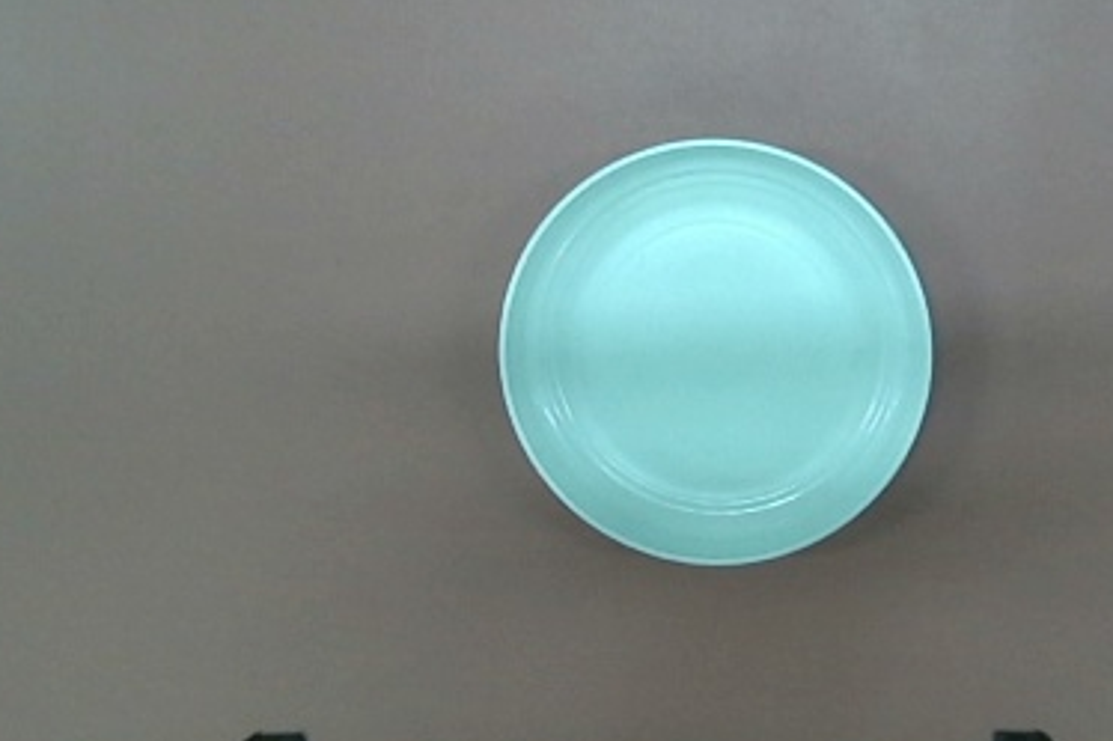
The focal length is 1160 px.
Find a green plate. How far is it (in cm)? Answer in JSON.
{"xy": [712, 325], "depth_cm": 54.2}
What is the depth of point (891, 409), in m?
0.533
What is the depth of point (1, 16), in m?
0.546
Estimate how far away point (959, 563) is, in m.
0.557
